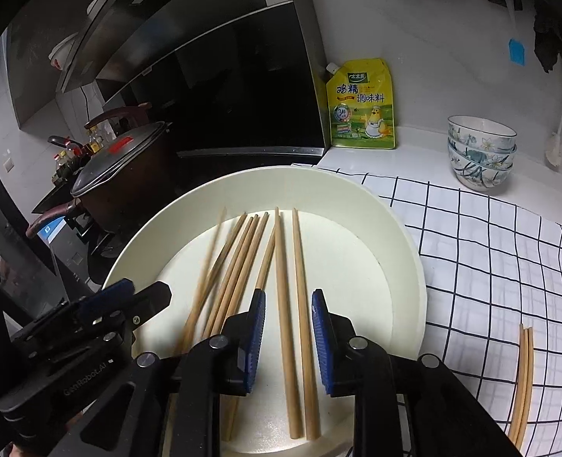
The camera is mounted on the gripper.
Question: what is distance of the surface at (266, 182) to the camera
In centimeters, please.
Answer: About 27.4 centimeters

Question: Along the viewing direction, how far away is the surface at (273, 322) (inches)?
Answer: About 7.6 inches

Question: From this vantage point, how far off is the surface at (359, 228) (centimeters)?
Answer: About 22.5 centimeters

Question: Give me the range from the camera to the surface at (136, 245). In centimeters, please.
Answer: About 23.9 centimeters

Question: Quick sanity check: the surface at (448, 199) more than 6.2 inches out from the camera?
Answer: Yes

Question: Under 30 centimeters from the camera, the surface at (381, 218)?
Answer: Yes

